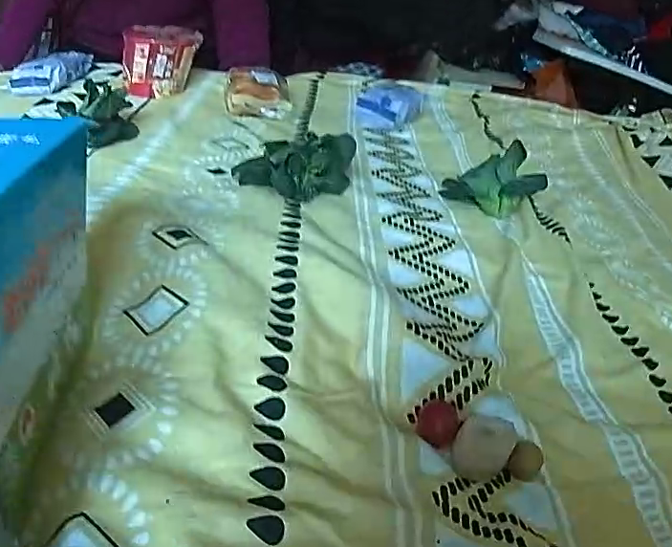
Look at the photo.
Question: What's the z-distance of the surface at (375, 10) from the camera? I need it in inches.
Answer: 53.3 inches

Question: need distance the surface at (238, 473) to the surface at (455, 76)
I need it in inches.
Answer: 50.9 inches

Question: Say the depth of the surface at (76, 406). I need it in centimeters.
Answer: 30.7 centimeters

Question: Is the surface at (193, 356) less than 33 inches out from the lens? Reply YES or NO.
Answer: YES

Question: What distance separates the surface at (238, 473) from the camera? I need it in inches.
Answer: 11.1 inches

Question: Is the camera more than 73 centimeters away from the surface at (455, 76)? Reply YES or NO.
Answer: YES

